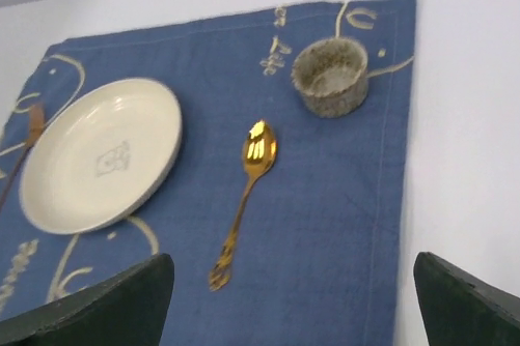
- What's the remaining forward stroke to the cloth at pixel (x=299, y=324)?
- 5.2 cm
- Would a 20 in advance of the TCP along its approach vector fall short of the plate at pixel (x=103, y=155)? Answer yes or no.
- No
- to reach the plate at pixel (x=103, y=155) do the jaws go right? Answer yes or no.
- No
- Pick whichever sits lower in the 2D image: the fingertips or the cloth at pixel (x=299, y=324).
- The cloth at pixel (x=299, y=324)
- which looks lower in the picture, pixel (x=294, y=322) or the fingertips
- Pixel (x=294, y=322)
